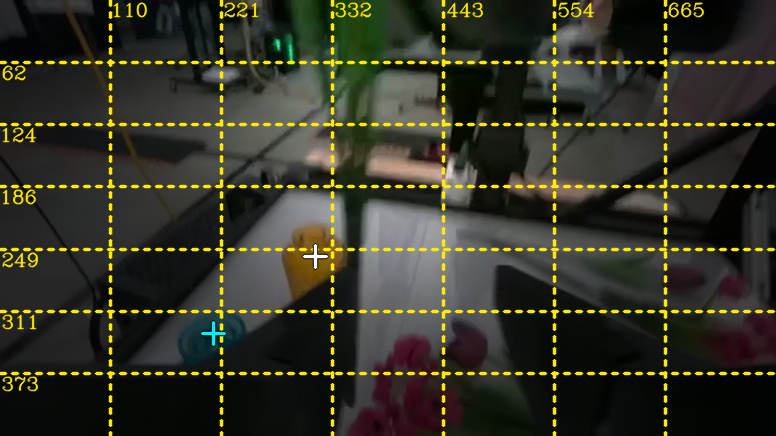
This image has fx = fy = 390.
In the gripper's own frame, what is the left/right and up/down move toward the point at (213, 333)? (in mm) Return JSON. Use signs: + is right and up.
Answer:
{"right_mm": -144, "up_mm": -123}
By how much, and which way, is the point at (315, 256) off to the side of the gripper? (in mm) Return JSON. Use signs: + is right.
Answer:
{"right_mm": -99}
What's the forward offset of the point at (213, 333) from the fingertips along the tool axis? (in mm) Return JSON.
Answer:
{"result_mm": 149}
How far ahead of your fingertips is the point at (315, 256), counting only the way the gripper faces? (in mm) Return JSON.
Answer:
{"result_mm": 312}
